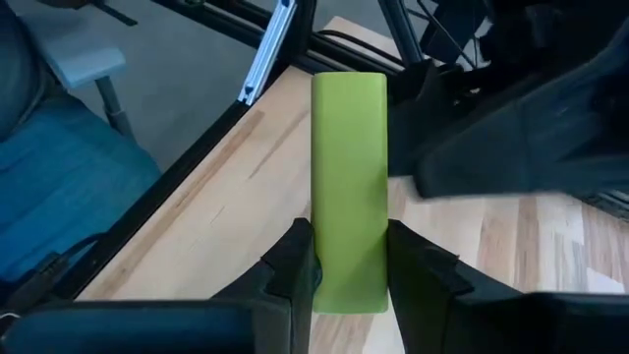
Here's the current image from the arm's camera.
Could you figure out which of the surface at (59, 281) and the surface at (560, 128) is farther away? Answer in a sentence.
That would be the surface at (59, 281).
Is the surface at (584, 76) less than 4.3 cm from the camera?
No
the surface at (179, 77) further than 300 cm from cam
No
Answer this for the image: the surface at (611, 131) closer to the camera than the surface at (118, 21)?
Yes
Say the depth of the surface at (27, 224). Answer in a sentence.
The camera is 43.5 cm from the surface at (27, 224).
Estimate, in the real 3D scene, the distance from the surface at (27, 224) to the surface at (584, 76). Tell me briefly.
roughly 59.7 cm
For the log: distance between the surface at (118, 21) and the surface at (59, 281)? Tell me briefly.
Straight line: 185.3 cm.
